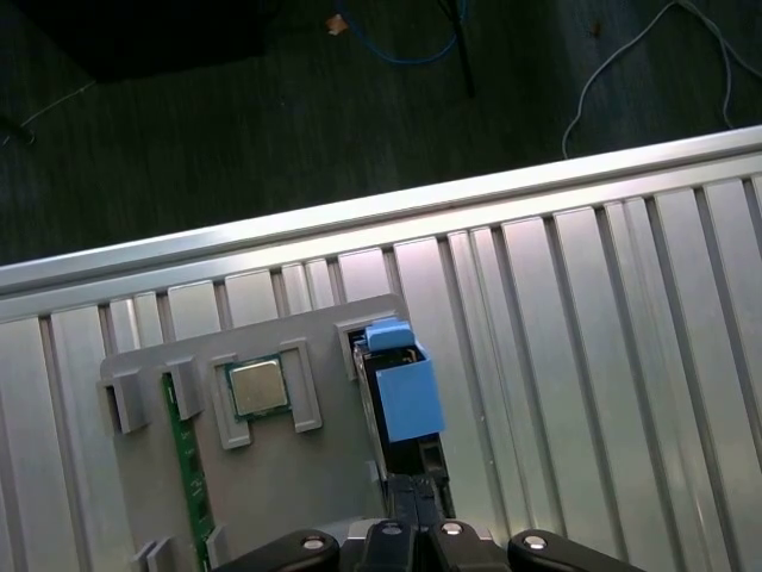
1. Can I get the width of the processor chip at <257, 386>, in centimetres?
3.3 cm.
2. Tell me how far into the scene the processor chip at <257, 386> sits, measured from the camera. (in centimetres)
30.0 cm.
